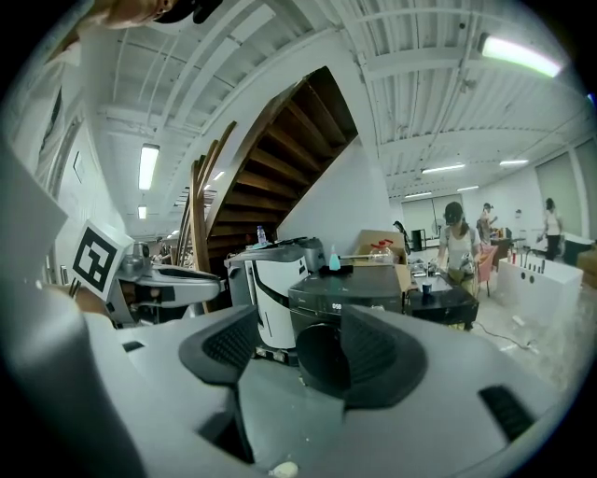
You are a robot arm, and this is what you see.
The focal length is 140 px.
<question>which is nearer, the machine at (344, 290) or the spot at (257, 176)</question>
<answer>The machine at (344, 290) is closest.</answer>
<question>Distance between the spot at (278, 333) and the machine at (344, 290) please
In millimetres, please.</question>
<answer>It's about 714 mm.</answer>
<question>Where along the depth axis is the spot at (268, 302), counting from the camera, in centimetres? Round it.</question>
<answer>Somewhere near 102 cm.</answer>
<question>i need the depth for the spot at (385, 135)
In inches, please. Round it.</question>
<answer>Around 73 in.</answer>
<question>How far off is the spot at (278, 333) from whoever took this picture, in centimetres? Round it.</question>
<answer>99 cm, roughly.</answer>
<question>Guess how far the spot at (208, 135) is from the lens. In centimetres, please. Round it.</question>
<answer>The camera is 118 cm from the spot at (208, 135).</answer>
